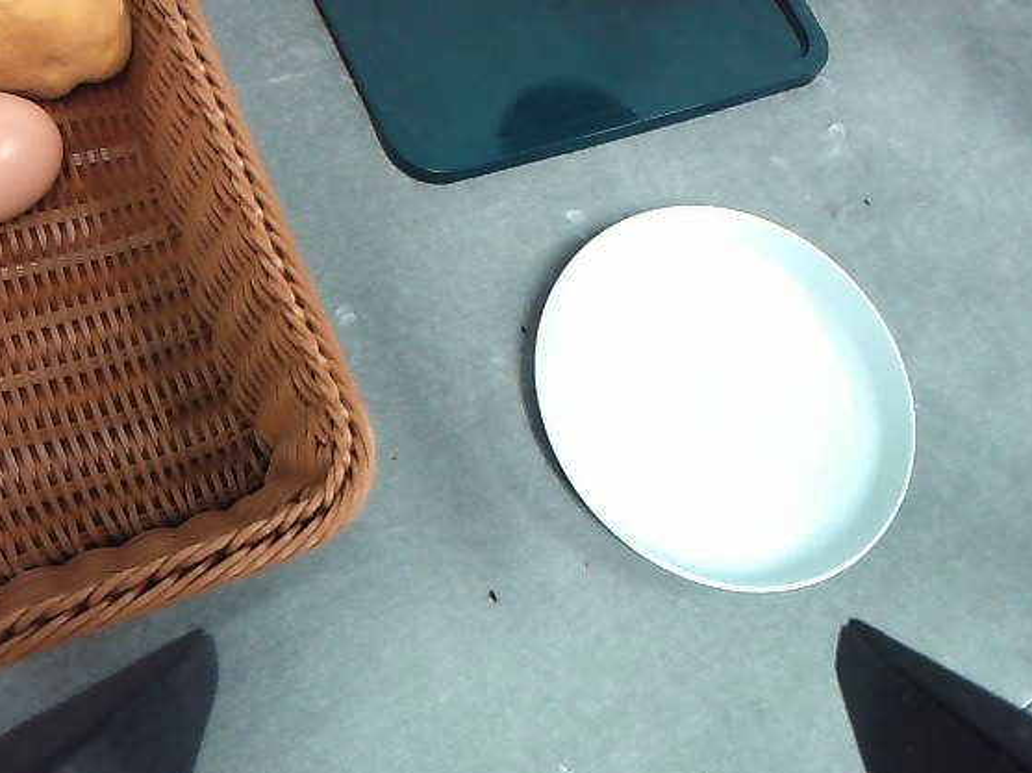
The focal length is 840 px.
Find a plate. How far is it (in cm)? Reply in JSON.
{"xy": [725, 393], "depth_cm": 39.6}
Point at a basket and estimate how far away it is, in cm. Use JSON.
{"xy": [130, 371], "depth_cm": 33.0}
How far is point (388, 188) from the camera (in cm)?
39.1
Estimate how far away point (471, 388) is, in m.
0.37
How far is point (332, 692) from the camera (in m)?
0.32
